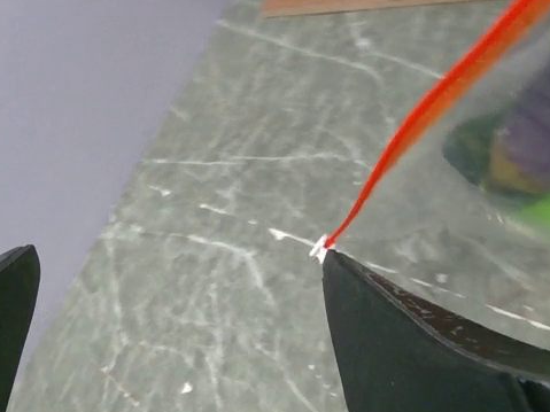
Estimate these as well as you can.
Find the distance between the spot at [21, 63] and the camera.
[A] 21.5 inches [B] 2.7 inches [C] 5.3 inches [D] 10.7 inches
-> A
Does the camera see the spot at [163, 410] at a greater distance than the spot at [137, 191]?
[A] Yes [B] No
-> B
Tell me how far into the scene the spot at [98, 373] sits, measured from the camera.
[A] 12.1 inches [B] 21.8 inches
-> B
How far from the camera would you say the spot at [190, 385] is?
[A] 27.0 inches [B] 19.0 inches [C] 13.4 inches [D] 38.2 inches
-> B
